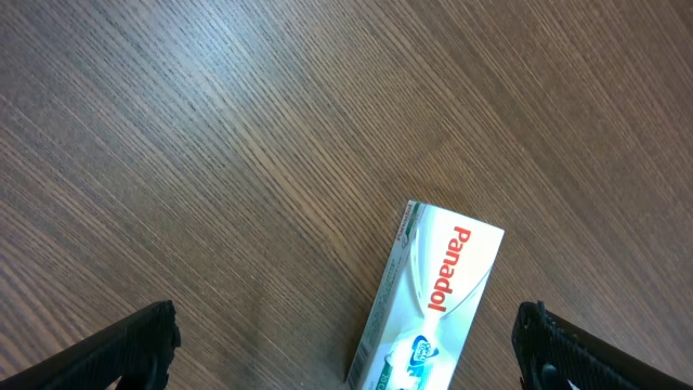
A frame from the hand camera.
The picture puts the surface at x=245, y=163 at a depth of 191 mm.
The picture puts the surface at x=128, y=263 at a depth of 184 mm.
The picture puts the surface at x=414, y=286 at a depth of 188 mm.
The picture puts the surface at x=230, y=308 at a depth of 195 mm.
